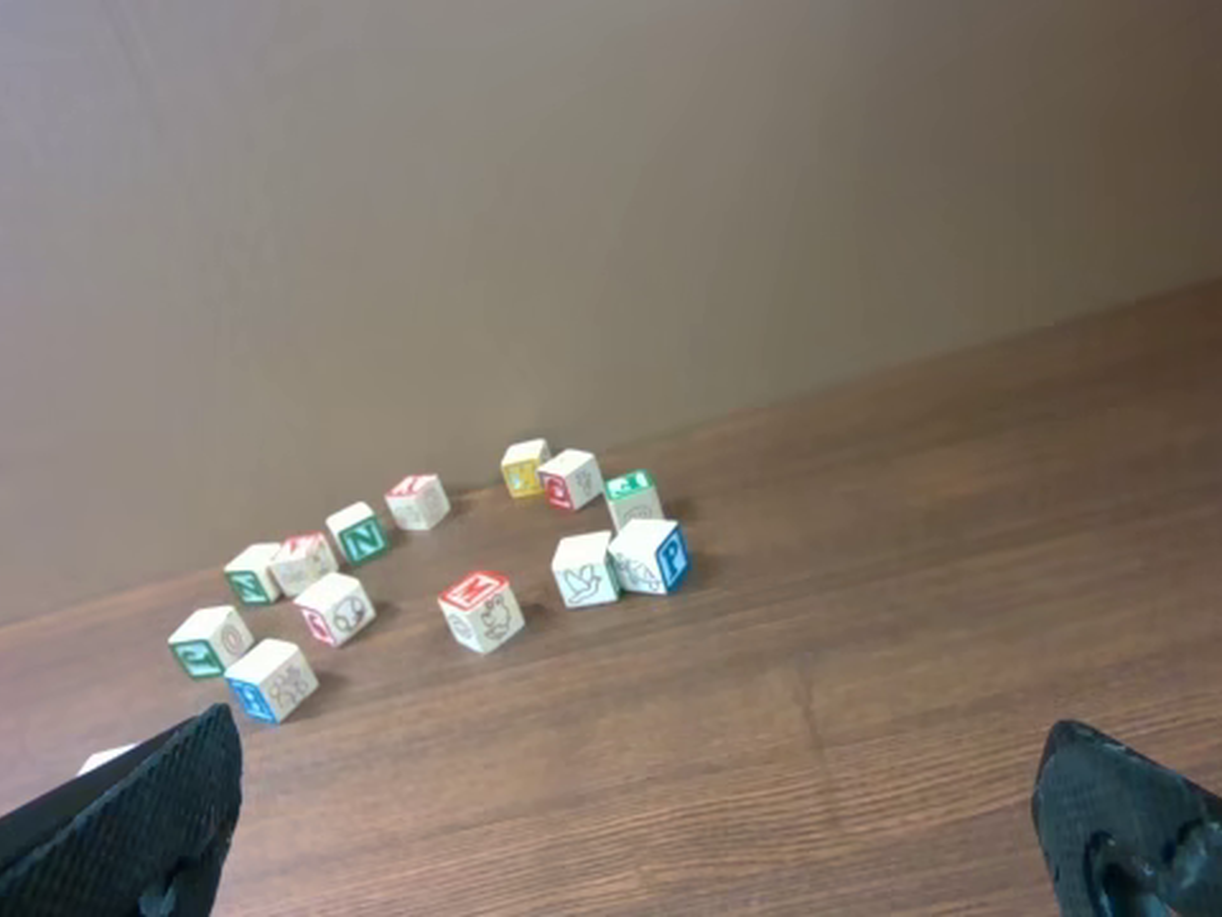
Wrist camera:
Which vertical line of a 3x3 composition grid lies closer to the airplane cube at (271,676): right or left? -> Left
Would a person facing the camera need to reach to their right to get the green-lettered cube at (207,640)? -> Yes
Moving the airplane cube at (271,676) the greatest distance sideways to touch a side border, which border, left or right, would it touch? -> Right
